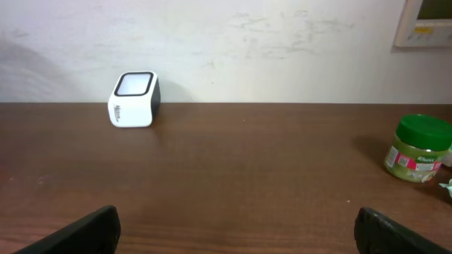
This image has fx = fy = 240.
the green-lidded jar offset from gripper (L/R):
Right: 25.0 cm.
the green-lidded jar forward separation from the jaw tips along the approach axis:
21.6 cm.
